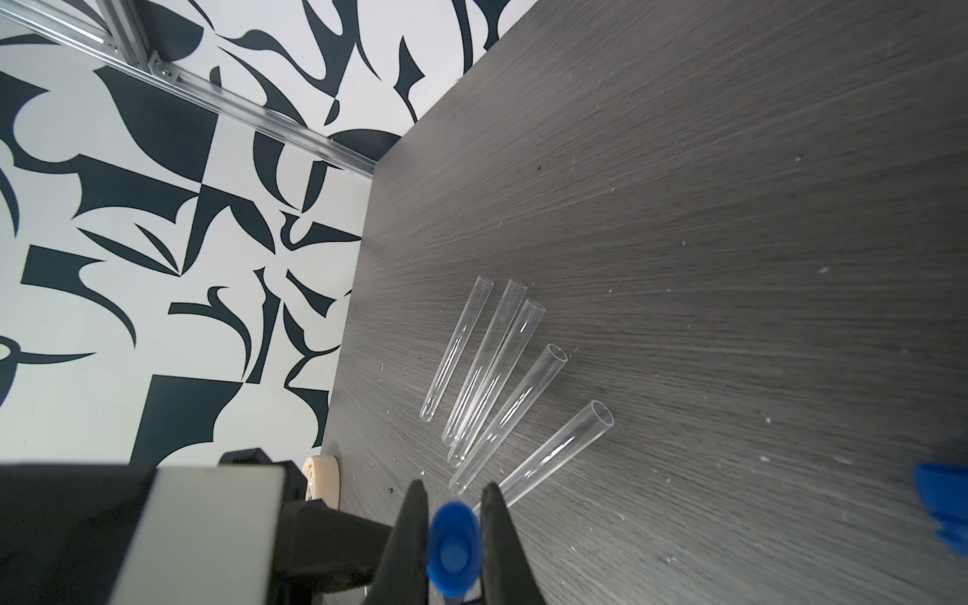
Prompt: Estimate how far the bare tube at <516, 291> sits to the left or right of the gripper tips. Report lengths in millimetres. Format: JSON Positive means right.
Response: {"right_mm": 36}

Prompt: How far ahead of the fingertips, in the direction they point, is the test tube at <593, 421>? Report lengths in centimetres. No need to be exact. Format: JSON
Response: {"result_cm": 8}

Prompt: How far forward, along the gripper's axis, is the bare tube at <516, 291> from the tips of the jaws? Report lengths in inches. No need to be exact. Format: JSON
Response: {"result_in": 7}

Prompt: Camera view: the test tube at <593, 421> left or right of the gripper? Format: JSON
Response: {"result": "right"}

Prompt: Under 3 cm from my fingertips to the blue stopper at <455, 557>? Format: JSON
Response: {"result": true}

